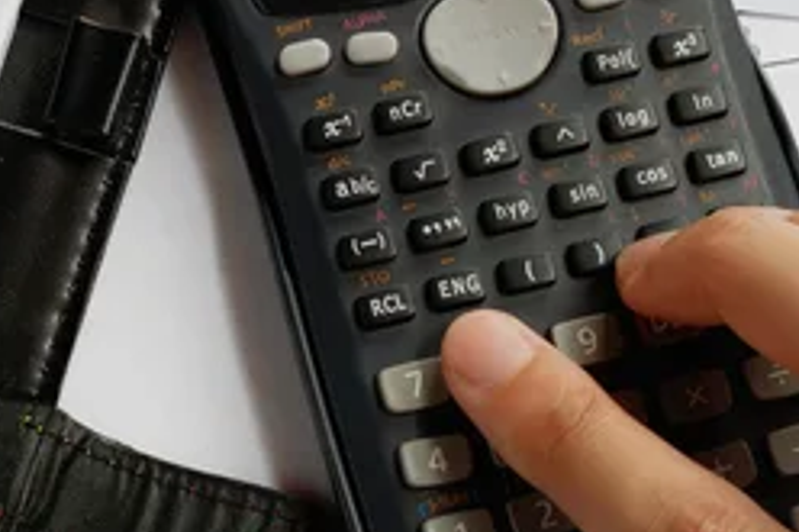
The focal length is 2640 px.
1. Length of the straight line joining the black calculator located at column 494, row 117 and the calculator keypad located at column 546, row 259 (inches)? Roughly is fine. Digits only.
1
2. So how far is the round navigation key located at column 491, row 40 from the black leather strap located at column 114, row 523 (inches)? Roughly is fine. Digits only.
4
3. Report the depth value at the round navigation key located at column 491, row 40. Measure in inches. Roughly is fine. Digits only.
16
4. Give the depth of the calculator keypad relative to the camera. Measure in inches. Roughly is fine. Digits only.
16
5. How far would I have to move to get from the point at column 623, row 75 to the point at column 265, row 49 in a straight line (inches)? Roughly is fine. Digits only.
2
